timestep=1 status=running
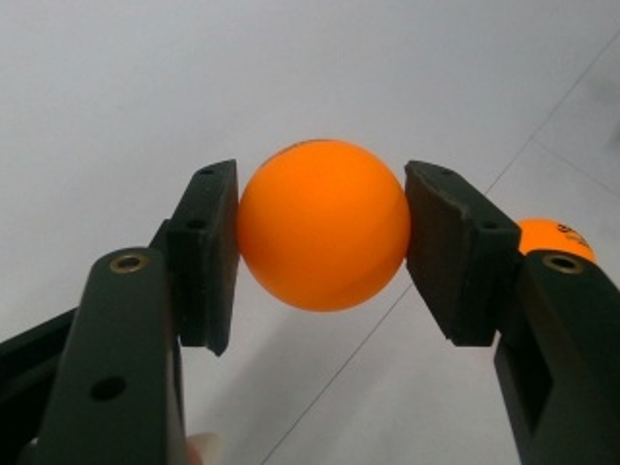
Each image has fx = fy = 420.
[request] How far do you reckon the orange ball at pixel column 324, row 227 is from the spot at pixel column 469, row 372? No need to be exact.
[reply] 109mm.
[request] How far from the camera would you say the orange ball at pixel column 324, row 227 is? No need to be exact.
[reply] 92mm.
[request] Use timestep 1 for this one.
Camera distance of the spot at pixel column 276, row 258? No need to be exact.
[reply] 97mm.
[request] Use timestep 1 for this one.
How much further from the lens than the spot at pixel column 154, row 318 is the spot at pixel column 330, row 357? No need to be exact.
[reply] 97mm.
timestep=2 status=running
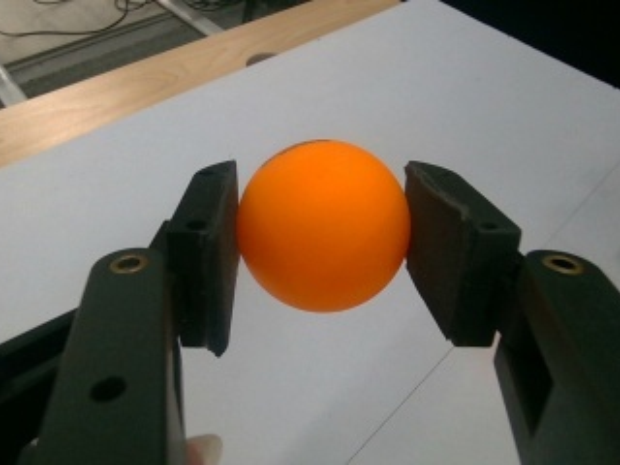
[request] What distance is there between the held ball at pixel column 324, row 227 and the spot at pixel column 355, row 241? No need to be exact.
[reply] 8mm.
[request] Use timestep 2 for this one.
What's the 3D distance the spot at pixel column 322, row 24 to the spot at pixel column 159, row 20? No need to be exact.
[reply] 1645mm.
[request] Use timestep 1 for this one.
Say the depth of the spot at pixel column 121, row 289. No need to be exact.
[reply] 69mm.
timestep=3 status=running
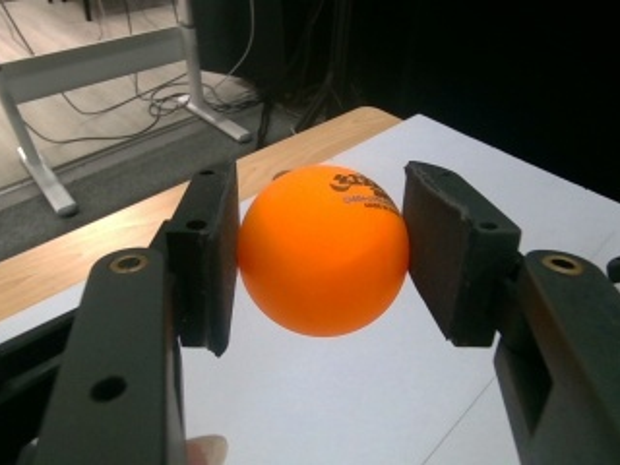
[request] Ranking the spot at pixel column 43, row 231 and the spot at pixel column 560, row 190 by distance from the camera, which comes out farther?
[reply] The spot at pixel column 43, row 231.
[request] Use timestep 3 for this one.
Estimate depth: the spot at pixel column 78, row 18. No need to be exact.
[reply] 3251mm.
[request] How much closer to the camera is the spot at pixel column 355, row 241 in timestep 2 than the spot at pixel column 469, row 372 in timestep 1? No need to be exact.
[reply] 69mm.
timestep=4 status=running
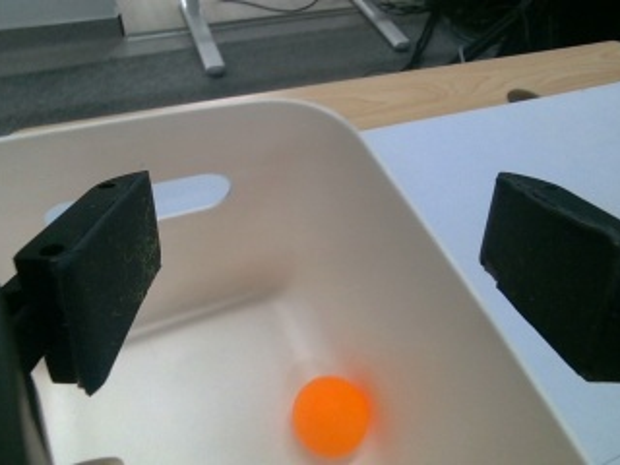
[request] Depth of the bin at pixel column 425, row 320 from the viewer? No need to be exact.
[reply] 159mm.
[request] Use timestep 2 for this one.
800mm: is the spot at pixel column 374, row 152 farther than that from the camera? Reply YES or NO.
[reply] NO.
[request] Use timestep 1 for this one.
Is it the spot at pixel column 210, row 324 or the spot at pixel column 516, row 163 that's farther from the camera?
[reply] The spot at pixel column 516, row 163.
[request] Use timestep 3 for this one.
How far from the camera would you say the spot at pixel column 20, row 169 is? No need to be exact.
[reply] 1699mm.
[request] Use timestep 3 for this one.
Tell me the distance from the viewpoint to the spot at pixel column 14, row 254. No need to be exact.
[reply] 1339mm.
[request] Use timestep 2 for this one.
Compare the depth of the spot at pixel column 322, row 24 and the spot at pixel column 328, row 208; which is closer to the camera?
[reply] The spot at pixel column 328, row 208.
